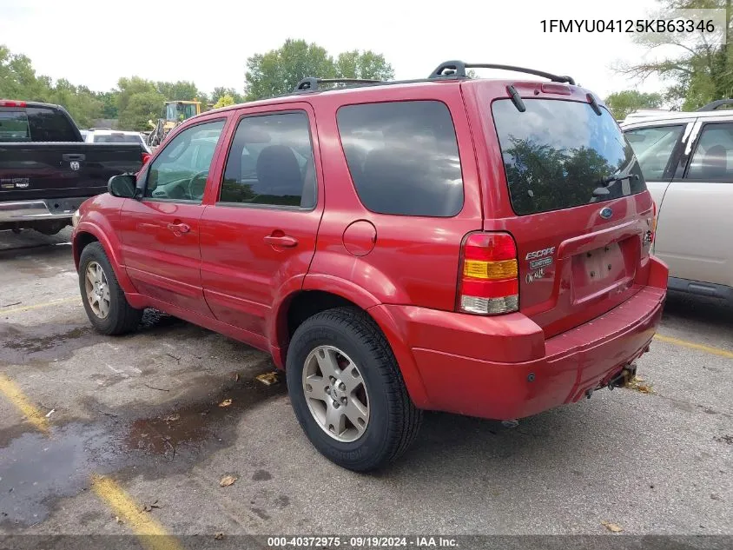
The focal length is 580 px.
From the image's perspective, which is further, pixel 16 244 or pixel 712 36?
pixel 712 36

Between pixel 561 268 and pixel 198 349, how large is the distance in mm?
3104

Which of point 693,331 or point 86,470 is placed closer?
point 86,470

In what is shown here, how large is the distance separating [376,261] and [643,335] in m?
1.51

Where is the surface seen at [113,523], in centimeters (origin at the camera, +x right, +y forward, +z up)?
(-113, 257, -110)

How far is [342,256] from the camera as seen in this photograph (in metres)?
2.80

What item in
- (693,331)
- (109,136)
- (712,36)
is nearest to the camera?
(693,331)

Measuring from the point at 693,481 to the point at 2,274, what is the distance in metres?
7.81

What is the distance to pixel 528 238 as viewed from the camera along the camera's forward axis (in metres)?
2.46

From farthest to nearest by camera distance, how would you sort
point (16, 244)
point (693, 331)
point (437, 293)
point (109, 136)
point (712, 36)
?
point (712, 36) > point (109, 136) > point (16, 244) > point (693, 331) > point (437, 293)

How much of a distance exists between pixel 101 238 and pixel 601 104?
150 inches

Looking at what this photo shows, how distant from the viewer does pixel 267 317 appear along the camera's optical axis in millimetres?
3313

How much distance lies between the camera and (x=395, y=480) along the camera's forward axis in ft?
9.53

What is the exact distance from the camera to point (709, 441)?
325 centimetres

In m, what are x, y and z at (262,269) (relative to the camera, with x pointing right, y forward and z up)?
(-0.59, 3.26, 0.03)

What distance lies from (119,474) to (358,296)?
1540mm

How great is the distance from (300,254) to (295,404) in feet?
2.80

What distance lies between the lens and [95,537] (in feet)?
8.15

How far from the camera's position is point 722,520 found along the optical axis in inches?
102

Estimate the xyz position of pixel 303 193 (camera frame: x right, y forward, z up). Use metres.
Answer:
(-0.34, 3.09, 0.44)

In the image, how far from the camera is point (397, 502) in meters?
2.73

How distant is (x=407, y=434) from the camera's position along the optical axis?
276 centimetres

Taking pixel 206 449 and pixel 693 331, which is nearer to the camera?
pixel 206 449
